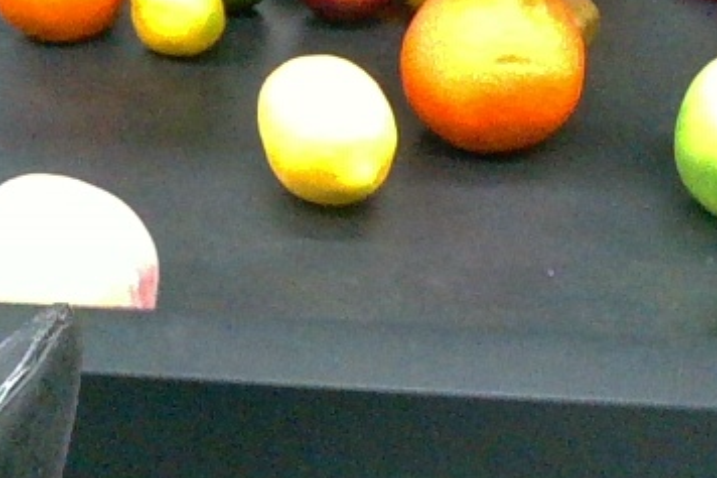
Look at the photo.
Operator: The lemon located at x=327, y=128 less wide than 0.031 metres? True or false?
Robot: False.
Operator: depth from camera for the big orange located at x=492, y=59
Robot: 40.0 centimetres.
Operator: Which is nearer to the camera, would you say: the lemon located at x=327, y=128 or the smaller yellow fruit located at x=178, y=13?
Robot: The lemon.
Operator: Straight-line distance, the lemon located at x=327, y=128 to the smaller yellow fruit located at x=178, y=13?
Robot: 20.4 centimetres.
